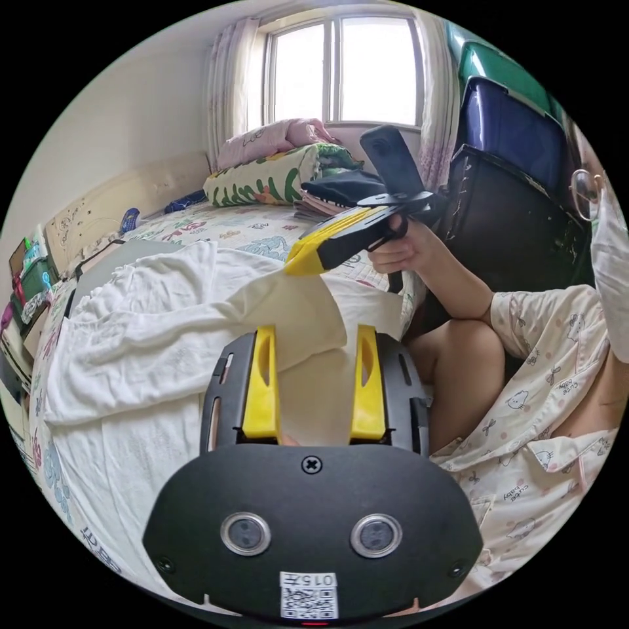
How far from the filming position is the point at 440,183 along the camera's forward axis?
0.910 meters

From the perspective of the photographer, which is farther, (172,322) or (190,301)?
(190,301)

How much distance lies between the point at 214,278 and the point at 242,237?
36.0 centimetres

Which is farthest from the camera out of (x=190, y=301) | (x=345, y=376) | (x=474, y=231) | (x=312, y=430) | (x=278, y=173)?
(x=278, y=173)

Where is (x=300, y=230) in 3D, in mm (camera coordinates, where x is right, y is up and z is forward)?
(-74, 358, 687)

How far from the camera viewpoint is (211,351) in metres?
0.241

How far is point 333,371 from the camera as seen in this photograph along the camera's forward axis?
0.238 meters

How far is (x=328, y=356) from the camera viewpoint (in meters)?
0.253

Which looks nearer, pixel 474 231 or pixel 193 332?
pixel 193 332

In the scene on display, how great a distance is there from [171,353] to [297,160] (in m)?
1.207

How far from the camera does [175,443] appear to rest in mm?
147

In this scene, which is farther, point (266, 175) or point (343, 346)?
point (266, 175)

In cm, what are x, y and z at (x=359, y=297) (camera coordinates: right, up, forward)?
(7.6, 4.2, 33.8)

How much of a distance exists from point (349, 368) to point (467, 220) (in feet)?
2.990

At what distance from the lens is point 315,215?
2.562ft

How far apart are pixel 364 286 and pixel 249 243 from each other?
0.462 m

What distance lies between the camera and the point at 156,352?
0.228 metres

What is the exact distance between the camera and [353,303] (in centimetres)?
32.7

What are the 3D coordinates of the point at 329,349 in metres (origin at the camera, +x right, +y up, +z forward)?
(0.016, -0.042, 0.260)

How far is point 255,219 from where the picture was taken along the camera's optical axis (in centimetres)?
84.9

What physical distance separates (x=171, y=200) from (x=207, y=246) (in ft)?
8.815

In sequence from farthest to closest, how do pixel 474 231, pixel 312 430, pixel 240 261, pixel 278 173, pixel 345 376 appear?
pixel 278 173 → pixel 474 231 → pixel 240 261 → pixel 345 376 → pixel 312 430

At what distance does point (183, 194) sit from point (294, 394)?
3227 millimetres
